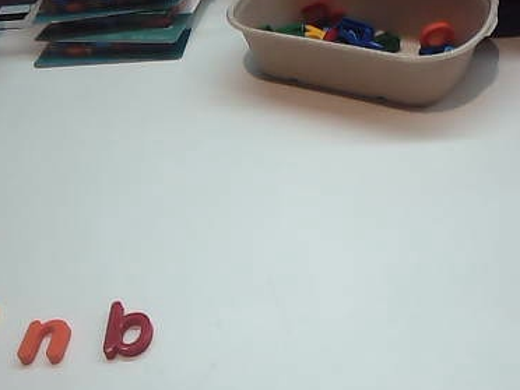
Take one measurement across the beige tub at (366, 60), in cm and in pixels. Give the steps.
True span ≈ 17.7 cm
Edges: (227, 18), (477, 47)
Span in the image = √((477 - 227)² + (47 - 18)²) = 252 px
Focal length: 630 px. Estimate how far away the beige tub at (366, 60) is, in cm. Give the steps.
Distance = focal length × true span / span in the image = 630 × 17.7 / 252 = 44.2 cm
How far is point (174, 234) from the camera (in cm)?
37.7
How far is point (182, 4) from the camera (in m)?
0.563
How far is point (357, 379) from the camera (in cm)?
29.4
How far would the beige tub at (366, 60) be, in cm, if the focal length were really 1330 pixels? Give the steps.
Distance = focal length × true span / span in the image = 1330 × 17.7 / 252 = 93.4 cm
